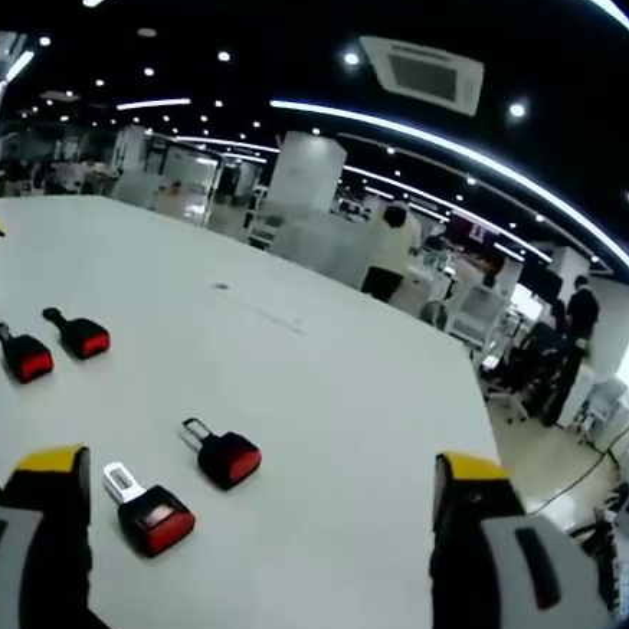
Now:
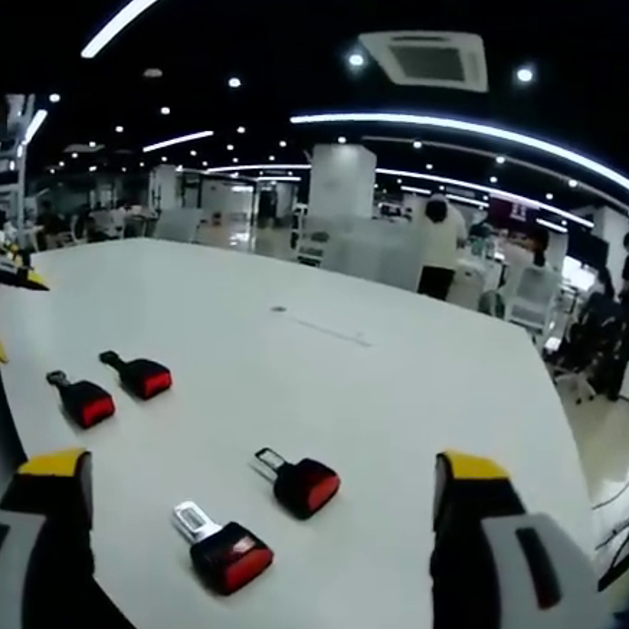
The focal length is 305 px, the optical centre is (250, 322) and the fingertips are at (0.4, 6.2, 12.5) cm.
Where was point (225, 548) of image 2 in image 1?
[151, 511]
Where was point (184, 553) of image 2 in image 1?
[113, 513]
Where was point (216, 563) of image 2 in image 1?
[143, 525]
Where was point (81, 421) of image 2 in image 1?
[20, 375]
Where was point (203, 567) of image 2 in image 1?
[130, 528]
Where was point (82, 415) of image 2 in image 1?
[22, 369]
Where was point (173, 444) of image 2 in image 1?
[106, 405]
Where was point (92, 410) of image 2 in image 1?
[32, 366]
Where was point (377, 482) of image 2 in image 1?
[298, 463]
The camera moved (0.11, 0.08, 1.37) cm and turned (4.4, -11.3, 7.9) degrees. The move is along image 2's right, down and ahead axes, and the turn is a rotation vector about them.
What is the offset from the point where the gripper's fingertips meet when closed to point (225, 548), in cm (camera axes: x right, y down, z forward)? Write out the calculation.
Match in image 1: (151, 511)
Lens distortion: too large to triangulate
Depth by eye ~ 17.7 cm
Right of the camera ~ -1.8 cm
Down from the camera ~ 16.5 cm
From the fingertips = (right, down, depth) - fingertips = (-1.8, 16.5, 17.7) - (0.4, 6.2, 12.5) = (-2.2, 10.3, 5.2) cm
Between the fingers? no
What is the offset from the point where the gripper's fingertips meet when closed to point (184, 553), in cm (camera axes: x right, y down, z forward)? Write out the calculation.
Match in image 1: (113, 513)
Lens distortion: too large to triangulate
Depth by eye ~ 19.0 cm
Right of the camera ~ -5.3 cm
Down from the camera ~ 18.7 cm
From the fingertips = (right, down, depth) - fingertips = (-5.3, 18.7, 19.0) - (0.4, 6.2, 12.5) = (-5.7, 12.5, 6.5) cm
Between the fingers? no
